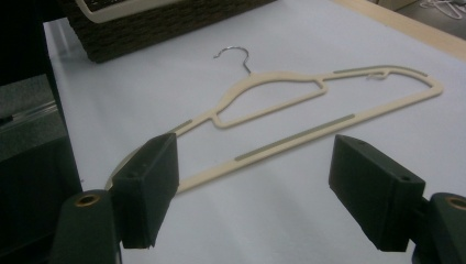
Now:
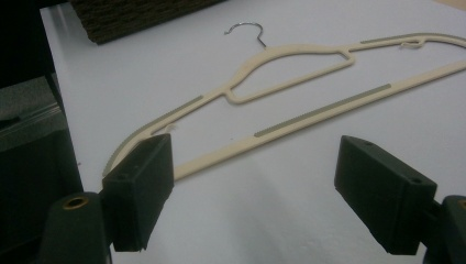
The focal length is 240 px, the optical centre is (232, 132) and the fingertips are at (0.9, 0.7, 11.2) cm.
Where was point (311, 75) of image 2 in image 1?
[288, 102]
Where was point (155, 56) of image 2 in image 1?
[150, 78]
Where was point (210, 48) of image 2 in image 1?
[200, 72]
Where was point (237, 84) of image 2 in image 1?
[223, 109]
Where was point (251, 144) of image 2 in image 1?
[233, 166]
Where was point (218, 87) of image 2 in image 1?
[205, 111]
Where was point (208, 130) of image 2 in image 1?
[195, 152]
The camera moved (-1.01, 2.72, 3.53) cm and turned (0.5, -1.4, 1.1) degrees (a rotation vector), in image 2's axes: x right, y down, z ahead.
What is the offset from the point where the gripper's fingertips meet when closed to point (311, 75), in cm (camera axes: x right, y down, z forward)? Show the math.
Same point in image 1: (288, 102)
Lens distortion: small
Without the rotation = (288, 102) rotated by (-0.5, 1.4, -1.1) degrees = (294, 103)
Disparity in y = 103 - 75 = 28 px
Pixels from centre = 103 - 132 = -29 px
Depth = (focal length * move down - pixels from centre * move ahead) / disparity = (240 * 2.72 - (-29) * 3.53) / 28 = (652.8 - (-102.37)) / 28 = 755.17 / 28 = 27.0 cm
Right of the camera = (x - centre x) * depth / focal length = (311 - 232) * 27.0 / 240 = 8.9 cm
Down from the camera = (y - centre y) * depth / focal length = (75 - 132) * 27.0 / 240 = -6.4 cm
Offset = (right, down, depth) - fingertips = (8.9, -6.4, 27.0) - (0.9, 0.7, 11.2) = (8.0, -7.1, 15.8) cm
Would closing now pinch that exact spot? no
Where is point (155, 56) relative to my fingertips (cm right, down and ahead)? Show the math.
Same point in image 1: (150, 78)
Lens distortion: small
Without the rotation = (150, 78) rotated by (-0.5, 1.4, -1.1) degrees = (156, 82)
Disparity in y = 82 - 56 = 26 px
Pixels from centre = 82 - 132 = -50 px
Depth = (focal length * move down - pixels from centre * move ahead) / disparity = (240 * 2.72 - (-50) * 3.53) / 26 = (652.8 - (-176.5)) / 26 = 829.3 / 26 = 31.9 cm
Right of the camera = (x - centre x) * depth / focal length = (155 - 232) * 31.9 / 240 = -10.2 cm
Down from the camera = (y - centre y) * depth / focal length = (56 - 132) * 31.9 / 240 = -10.1 cm
Offset = (right, down, depth) - fingertips = (-10.2, -10.1, 31.9) - (0.9, 0.7, 11.2) = (-11.1, -10.8, 20.7) cm
Would closing now pinch that exact spot? no
